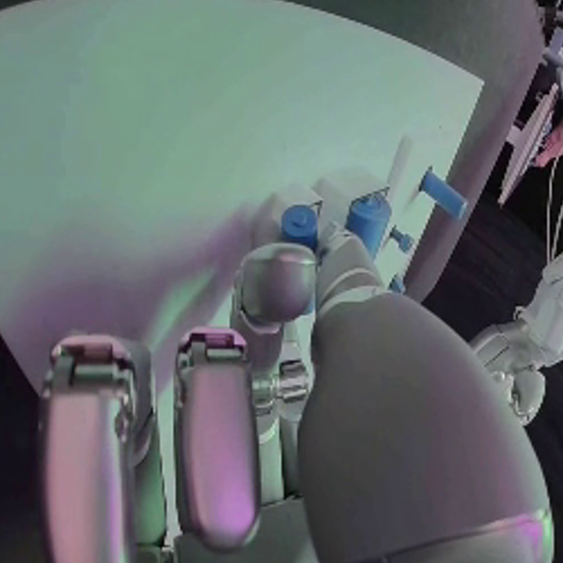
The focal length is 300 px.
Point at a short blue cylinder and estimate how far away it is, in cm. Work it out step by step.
Position in the image: (368, 217)
Edge pixels: (347, 216), (386, 228)
Span in pixels = √((386 - 347)² + (228 - 216)²) = 41 px
Real span ≈ 2.2 cm
Depth = focal length · real span / span in pixels = 300 · 2.2 / 41 = 16.1 cm
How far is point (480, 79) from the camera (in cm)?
25.1
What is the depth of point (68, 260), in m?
0.068
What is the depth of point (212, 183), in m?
0.098
